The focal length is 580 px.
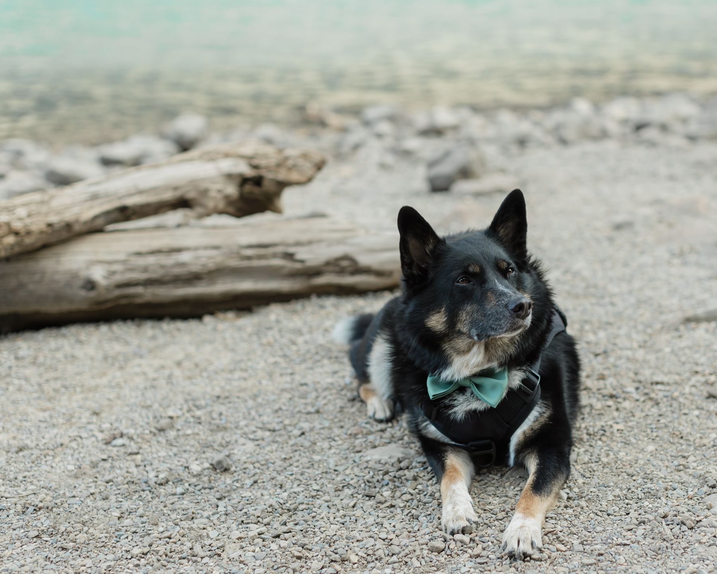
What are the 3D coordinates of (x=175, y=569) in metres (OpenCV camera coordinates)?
(-0.86, 1.33, 2.71)

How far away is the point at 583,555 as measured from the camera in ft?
8.44

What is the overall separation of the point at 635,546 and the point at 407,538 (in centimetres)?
104

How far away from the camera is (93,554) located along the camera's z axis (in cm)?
281

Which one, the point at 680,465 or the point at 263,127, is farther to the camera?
the point at 263,127

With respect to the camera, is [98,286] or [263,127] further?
[263,127]

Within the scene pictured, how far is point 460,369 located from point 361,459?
2.95ft

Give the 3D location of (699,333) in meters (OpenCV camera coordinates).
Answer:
(2.63, 0.35, 4.44)

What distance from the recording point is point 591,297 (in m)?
5.40

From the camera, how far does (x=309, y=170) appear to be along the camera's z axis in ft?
18.5

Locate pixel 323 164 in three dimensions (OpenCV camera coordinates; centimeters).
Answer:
(-36, -124, 582)

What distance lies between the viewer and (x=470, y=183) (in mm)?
8789

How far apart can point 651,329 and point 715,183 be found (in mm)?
4617

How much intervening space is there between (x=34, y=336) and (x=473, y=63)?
905 inches

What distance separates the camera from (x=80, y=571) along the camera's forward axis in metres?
2.69

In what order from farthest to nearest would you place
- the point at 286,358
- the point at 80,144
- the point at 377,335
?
the point at 80,144, the point at 286,358, the point at 377,335

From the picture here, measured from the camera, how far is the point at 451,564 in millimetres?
2635

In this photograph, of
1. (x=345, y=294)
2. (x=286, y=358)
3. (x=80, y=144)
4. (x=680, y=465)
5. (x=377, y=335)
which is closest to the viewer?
(x=680, y=465)

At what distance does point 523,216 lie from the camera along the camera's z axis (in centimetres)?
328

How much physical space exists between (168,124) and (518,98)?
1050 cm

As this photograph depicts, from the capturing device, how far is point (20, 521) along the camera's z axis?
119 inches

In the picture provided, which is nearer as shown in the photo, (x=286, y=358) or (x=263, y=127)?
(x=286, y=358)

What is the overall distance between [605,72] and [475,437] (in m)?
21.7
